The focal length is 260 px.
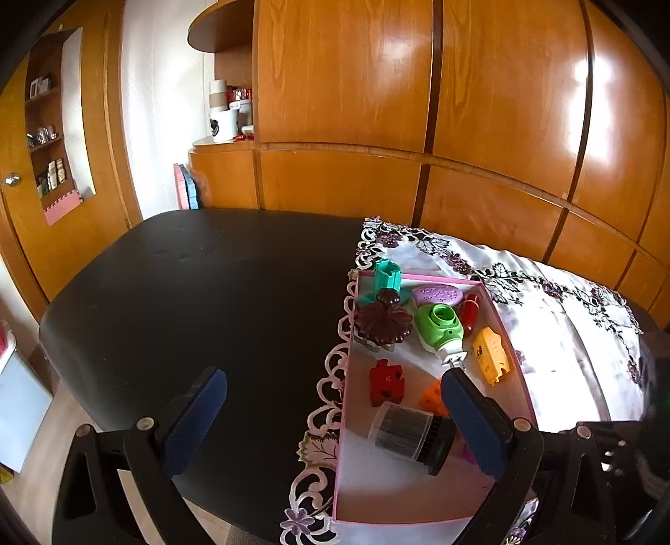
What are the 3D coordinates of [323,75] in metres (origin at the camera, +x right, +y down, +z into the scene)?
(-0.019, -0.446, 0.386)

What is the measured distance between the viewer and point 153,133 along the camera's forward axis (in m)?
0.978

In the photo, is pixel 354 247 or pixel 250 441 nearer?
pixel 250 441

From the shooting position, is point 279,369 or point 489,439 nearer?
point 489,439

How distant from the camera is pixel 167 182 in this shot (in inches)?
45.89

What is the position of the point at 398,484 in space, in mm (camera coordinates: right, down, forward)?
(54, 159, 165)

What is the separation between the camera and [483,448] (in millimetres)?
65

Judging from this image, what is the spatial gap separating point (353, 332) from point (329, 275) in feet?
0.450

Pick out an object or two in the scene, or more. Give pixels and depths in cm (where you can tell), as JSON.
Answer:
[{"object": "black table", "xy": [201, 302], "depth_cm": 34.2}, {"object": "black lid", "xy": [437, 446], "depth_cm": 15.4}, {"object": "white flowered cloth", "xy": [565, 336]}, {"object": "brown flower lid", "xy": [382, 321], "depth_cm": 26.6}, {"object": "pink-rimmed shallow box", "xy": [423, 495], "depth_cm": 15.5}, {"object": "green plug adapter", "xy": [440, 327], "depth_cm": 25.7}]

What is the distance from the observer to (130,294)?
351 mm

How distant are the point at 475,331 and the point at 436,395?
0.423ft

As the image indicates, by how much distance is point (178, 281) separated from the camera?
0.381 metres

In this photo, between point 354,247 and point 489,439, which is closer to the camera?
point 489,439

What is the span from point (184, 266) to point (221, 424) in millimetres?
317

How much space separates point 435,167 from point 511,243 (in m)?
0.271

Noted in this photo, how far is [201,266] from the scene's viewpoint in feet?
1.355

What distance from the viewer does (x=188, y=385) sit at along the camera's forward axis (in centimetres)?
23.8

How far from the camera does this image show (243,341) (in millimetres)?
289
